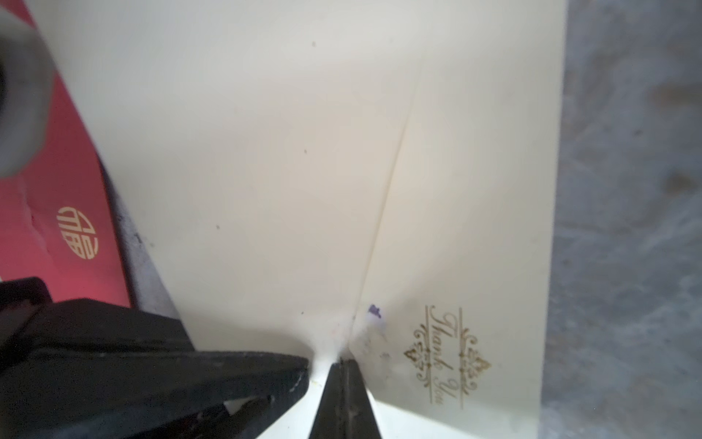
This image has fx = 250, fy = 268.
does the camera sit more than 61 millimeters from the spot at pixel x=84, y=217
Yes
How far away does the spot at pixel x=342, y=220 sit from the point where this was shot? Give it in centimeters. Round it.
8 centimeters
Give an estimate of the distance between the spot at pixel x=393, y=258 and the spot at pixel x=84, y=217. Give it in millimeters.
147 millimeters
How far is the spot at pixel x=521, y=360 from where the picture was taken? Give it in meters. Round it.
0.07 meters
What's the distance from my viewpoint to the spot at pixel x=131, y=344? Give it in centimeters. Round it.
7 centimeters
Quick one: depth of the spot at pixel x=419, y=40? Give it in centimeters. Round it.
6 centimeters
